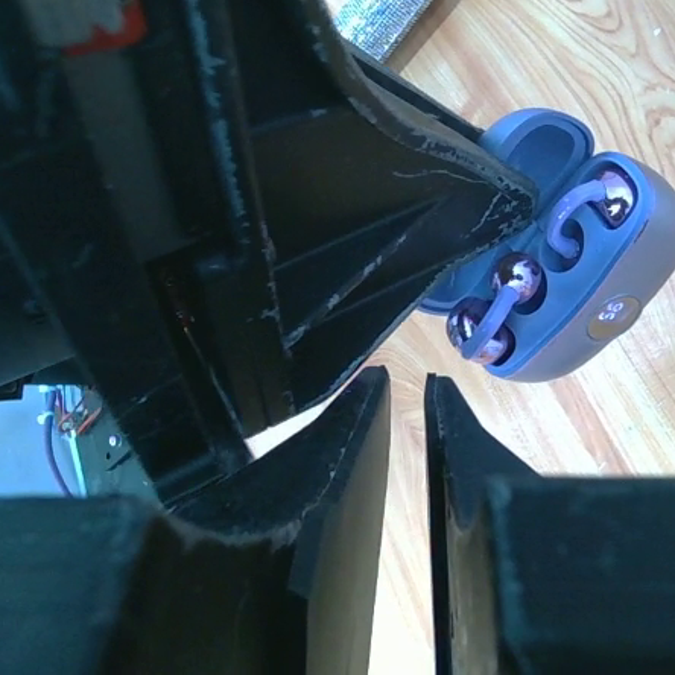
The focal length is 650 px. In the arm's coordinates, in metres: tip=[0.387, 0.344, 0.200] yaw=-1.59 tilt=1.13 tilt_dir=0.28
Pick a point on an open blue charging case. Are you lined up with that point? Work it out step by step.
Open blue charging case: at (622, 271)
Where the gripper would land if it went straight down: (405, 385)
Offset right in the image ≈ 0.045 m
Offset up in the image ≈ 0.025 m
Image right, in the arm's axes = (cos(yaw), sin(yaw)) = (cos(-1.59), sin(-1.59)) = (-0.019, -1.000)
Image up, in the arm's axes = (-sin(yaw), cos(yaw)) = (1.000, -0.019)
Move = offset right × image right + offset up × image up = 0.045 × (-0.019, -1.000) + 0.025 × (1.000, -0.019) = (0.024, -0.045) m
New position = tip + move = (0.387, 0.344) + (0.024, -0.045) = (0.411, 0.299) m
Distance to move = √(0.024² + (-0.045)²) = 0.051 m
Lined up (within 0.02 m)? 0.051 ≥ 0.02, so no
